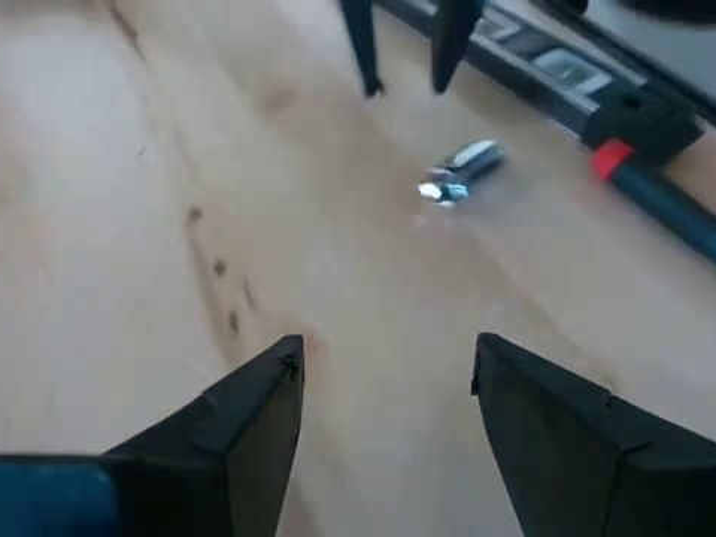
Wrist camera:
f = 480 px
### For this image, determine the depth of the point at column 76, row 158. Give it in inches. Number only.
7.2

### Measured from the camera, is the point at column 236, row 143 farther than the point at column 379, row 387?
yep

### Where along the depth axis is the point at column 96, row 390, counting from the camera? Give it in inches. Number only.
5.1

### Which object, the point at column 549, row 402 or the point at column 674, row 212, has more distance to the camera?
point at column 674, row 212

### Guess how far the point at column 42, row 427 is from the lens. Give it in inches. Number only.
4.8

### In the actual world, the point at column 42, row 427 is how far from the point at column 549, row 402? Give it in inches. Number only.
4.8

